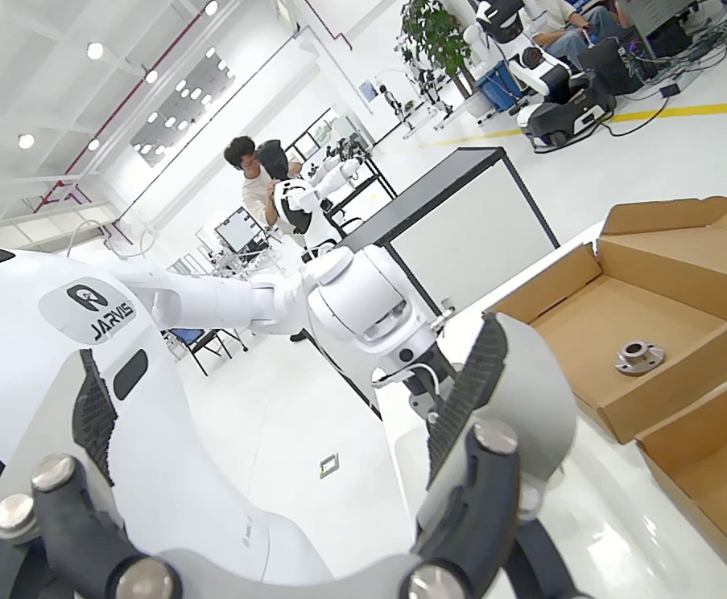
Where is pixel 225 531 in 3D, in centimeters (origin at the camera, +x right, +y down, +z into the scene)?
(-14.3, 24.0, 36.4)

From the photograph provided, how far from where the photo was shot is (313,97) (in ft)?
18.39

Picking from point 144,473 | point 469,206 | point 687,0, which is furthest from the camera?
point 687,0

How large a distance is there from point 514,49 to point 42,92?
4937mm

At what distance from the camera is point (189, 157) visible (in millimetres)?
5585

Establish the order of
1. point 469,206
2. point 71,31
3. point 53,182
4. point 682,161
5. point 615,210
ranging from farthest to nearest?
point 53,182 > point 71,31 > point 682,161 > point 469,206 > point 615,210

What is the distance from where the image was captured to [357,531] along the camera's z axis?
1.53 meters

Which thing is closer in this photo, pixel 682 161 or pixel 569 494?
pixel 569 494

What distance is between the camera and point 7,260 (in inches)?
11.32

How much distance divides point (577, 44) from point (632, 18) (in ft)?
1.37

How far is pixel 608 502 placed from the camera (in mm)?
429

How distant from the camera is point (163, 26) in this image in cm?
492.0

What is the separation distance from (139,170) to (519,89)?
17.066ft

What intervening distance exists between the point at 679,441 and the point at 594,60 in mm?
4090

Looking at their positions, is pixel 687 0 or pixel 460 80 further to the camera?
pixel 460 80

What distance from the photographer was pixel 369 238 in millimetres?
1218

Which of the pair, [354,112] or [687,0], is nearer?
[687,0]

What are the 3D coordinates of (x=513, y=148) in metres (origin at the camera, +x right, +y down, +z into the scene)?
(1.458, -1.497, 4.211)

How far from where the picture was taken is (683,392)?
0.46 m

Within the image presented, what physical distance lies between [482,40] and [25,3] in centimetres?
419.2

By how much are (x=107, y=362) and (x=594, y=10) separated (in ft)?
16.33

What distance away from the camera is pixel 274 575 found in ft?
1.29

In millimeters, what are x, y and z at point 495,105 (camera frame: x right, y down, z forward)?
(1410, -2113, 4613)
